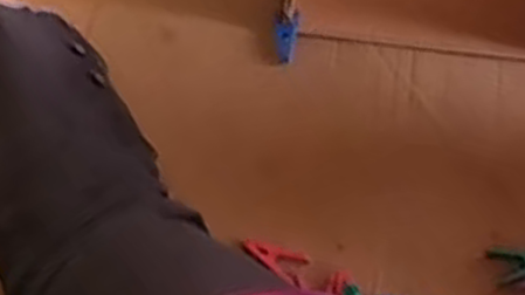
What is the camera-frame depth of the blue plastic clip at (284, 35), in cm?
80.1
